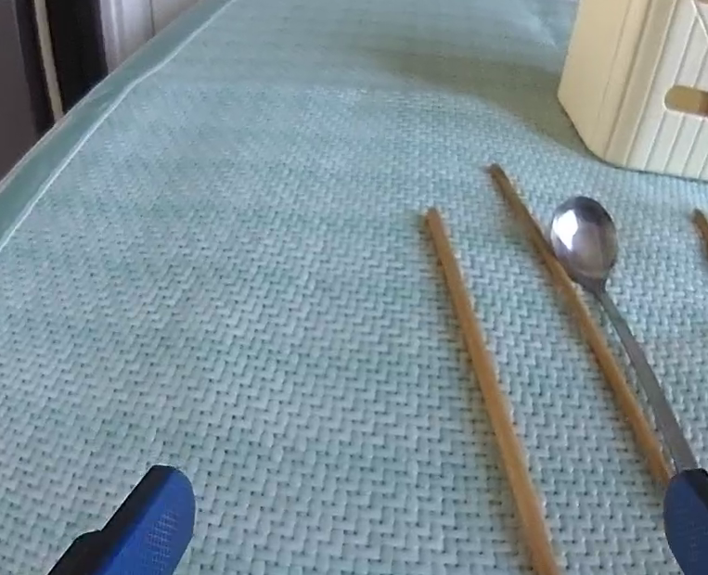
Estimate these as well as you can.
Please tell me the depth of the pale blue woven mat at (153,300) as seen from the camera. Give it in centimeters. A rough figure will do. 24 centimeters.
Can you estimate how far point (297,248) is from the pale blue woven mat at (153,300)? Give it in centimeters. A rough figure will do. 7 centimeters.
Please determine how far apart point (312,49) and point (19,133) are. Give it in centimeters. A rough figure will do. 66 centimeters.
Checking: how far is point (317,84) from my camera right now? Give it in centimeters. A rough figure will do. 41 centimeters.
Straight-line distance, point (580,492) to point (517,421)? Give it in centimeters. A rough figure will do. 4 centimeters.
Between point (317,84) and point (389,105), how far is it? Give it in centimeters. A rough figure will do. 6 centimeters.
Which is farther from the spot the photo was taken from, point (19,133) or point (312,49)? Point (19,133).
